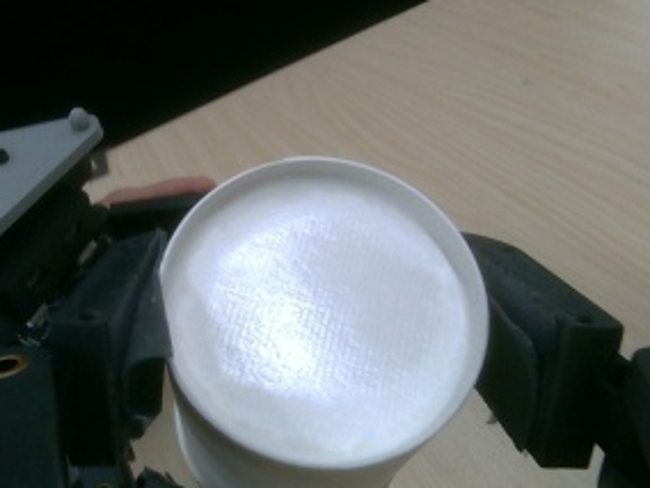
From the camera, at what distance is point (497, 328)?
8.7 cm

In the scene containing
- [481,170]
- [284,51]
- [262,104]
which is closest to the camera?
[481,170]

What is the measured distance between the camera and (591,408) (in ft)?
0.251

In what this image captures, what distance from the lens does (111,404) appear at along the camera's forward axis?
0.064 meters

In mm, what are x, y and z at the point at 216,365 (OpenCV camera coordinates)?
(-17, 19, 77)

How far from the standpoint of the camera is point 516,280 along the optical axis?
0.280 feet

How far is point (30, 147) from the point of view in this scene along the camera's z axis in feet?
0.435

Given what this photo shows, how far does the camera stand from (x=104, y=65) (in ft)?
1.773

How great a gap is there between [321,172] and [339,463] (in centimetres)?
5.2

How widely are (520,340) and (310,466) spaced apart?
3.7 cm

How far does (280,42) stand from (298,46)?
0.029 metres

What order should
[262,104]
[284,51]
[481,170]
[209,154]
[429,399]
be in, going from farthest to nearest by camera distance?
[284,51], [262,104], [209,154], [481,170], [429,399]

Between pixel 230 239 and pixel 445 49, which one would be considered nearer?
pixel 230 239

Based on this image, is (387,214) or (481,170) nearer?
(387,214)

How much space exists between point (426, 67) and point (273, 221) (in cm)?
40.9

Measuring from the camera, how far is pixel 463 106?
409 mm

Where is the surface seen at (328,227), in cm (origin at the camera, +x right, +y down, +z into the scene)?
(0.0, -0.3, 9.3)

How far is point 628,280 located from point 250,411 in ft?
0.887

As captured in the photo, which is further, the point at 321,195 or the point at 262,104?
the point at 262,104

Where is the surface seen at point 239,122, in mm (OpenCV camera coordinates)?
(-78, -110, 442)

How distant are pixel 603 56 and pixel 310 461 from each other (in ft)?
1.505

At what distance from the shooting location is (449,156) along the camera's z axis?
0.372m

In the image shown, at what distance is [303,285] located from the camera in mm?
86
